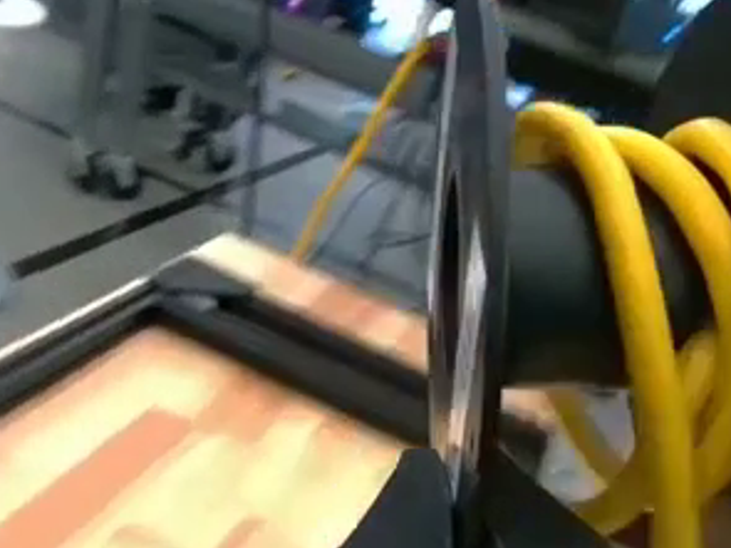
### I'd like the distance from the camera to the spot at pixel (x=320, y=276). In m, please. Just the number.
0.70

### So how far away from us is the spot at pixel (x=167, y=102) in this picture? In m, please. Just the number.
2.97

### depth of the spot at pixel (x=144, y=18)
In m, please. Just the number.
2.35

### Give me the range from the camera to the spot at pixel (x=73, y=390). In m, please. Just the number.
0.46

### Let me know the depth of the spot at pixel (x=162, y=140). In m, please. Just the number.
2.95

